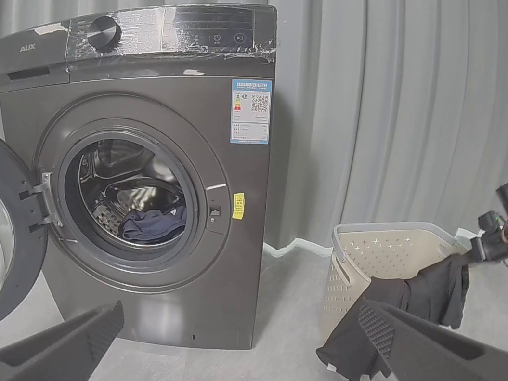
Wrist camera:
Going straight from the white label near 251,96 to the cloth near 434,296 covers 0.574 m.
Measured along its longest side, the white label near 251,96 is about 0.108 m.
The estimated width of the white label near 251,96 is 0.068 m.
